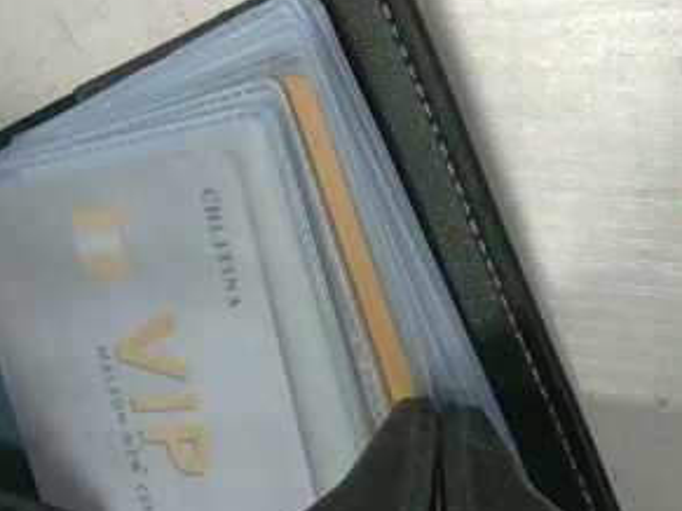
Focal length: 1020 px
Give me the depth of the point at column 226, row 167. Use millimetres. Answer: About 149 mm.
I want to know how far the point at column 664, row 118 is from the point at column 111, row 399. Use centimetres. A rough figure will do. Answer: About 10 cm.
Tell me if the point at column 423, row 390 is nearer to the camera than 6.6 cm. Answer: No.
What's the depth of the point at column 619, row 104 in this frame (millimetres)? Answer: About 138 mm.
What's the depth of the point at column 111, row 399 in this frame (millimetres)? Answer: About 168 mm.
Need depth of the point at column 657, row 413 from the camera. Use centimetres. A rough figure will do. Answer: About 14 cm.
